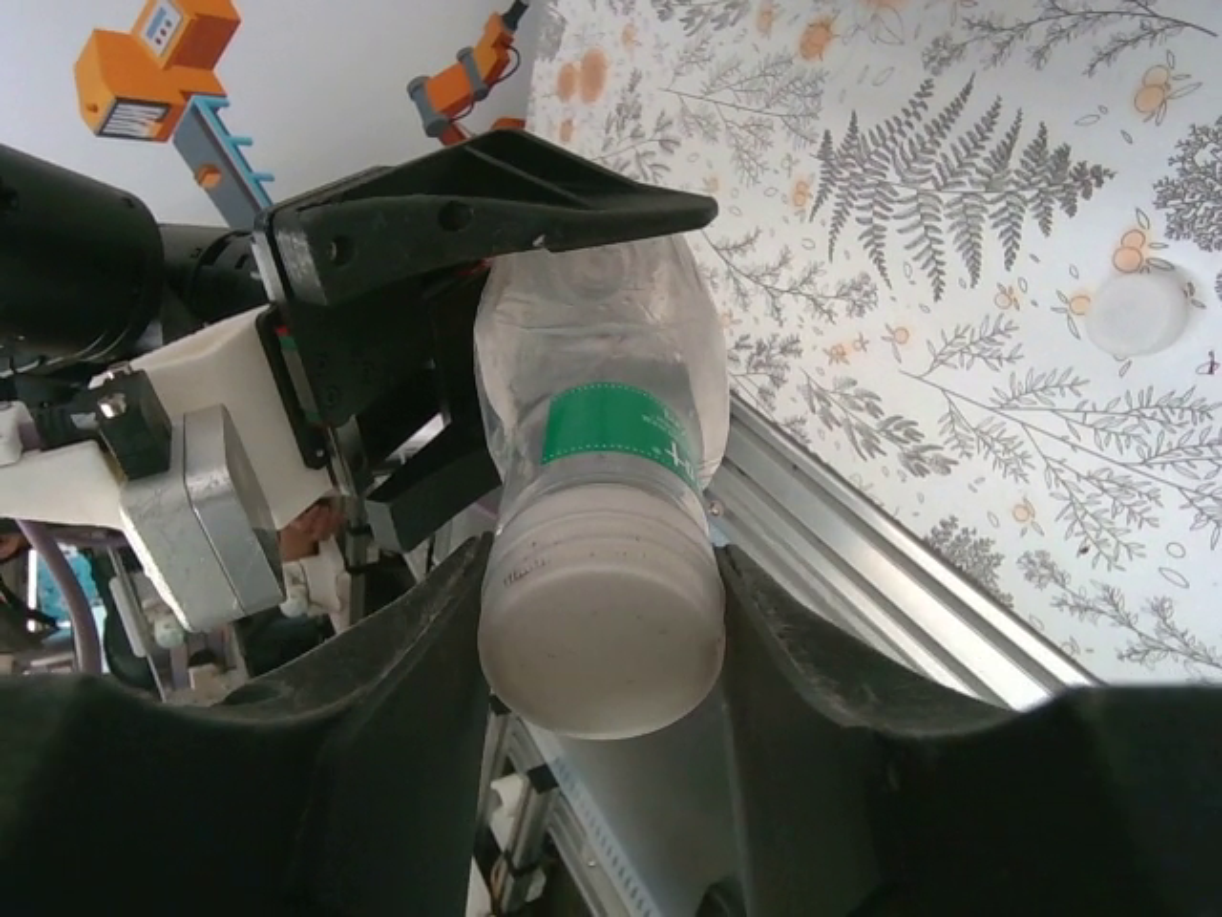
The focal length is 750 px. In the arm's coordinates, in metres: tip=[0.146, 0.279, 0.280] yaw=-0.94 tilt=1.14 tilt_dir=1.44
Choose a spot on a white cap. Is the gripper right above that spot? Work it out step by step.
White cap: at (596, 640)
Spot straight below the gripper: (1186, 437)
Offset right in the picture ≈ 0.029 m (as if seen from straight overhead; perspective puts the point's pixel left of the landing spot)
Offset up in the picture ≈ -0.003 m
Picture right, in the arm's axes = (cos(yaw), sin(yaw)) = (cos(-0.94), sin(-0.94)) = (0.590, -0.808)
Picture up, in the arm's axes = (-sin(yaw), cos(yaw)) = (0.808, 0.590)
Move = offset right * picture right + offset up * picture up = 0.029 * (0.590, -0.808) + (-0.003) * (0.808, 0.590) = (0.015, -0.025) m
Goal = tip + move = (0.146, 0.279) + (0.015, -0.025) = (0.161, 0.254) m
Distance to move = sqrt(0.015^2 + (-0.025)^2) = 0.029 m
Lined up (within 0.02 m)? 0.029 >= 0.02, so no
